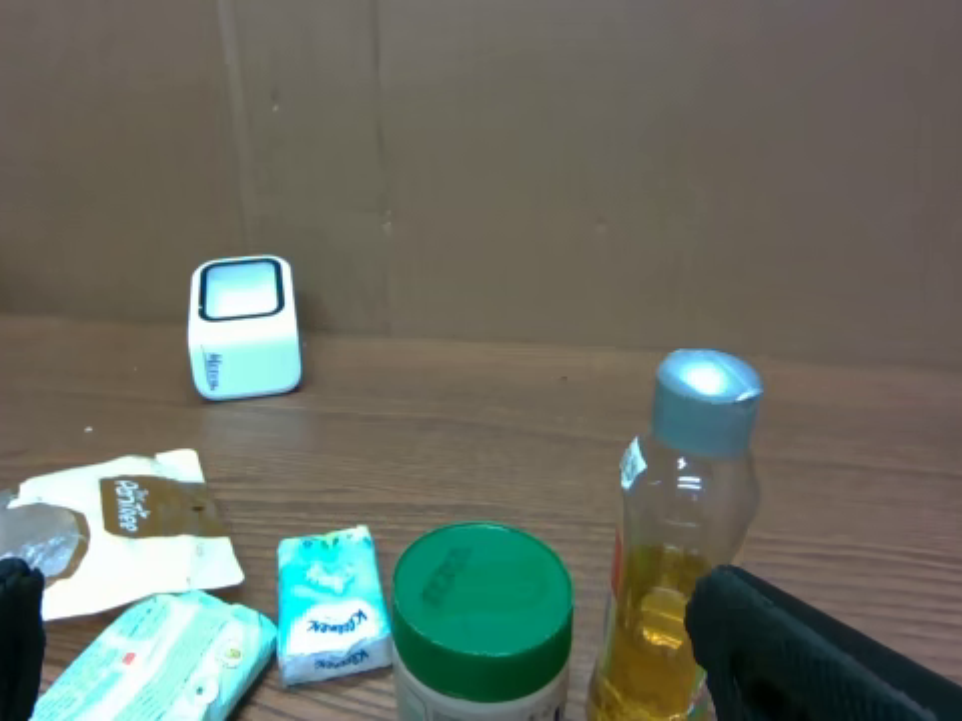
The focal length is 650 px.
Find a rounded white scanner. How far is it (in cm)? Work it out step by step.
Position in the image: (241, 331)
Edge pixels: (189, 333), (294, 321)
Span in the image = √((294 - 189)² + (333 - 321)²) = 106 px
Actual span ≈ 8.5 cm
Depth = focal length × actual span / span in the image = 650 × 8.5 / 106 = 52.1 cm
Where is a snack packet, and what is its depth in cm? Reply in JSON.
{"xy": [113, 523], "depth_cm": 34.9}
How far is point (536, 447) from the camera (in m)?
0.46
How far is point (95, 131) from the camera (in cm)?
65.2
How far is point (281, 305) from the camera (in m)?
0.55
